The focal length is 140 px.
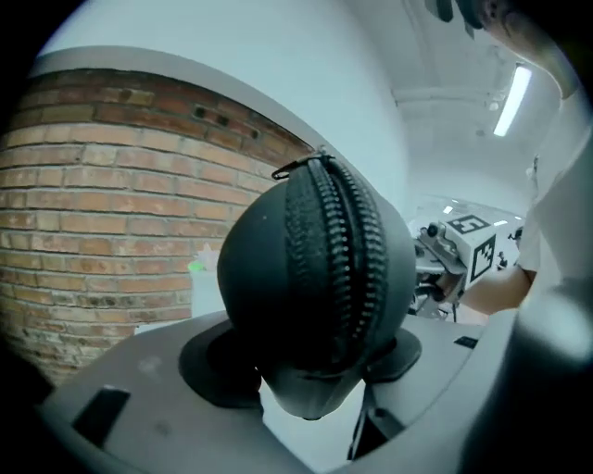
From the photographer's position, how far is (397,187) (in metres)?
1.521

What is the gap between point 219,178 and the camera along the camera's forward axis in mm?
385

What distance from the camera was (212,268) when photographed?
0.799 ft

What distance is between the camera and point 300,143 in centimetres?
56.3

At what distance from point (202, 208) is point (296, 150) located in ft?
1.473

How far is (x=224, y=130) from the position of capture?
0.349 meters

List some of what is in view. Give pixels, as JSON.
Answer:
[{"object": "black glasses case", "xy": [315, 279]}, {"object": "zipper", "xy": [345, 251]}]

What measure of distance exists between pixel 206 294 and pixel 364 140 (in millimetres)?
999

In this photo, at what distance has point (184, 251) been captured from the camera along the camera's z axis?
1.171 ft

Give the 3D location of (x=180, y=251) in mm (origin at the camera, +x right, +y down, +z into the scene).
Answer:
(-360, 45, 347)

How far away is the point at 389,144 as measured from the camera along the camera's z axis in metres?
1.052

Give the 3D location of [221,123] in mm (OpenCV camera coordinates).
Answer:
(-243, -355, 335)

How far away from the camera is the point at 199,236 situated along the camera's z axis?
1.254ft

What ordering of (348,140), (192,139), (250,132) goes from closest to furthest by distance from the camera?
(192,139), (250,132), (348,140)

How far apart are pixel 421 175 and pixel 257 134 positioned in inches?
124.90

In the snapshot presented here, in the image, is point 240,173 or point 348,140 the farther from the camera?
point 348,140

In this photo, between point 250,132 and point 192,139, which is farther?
point 250,132

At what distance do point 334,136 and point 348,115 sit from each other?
202 millimetres
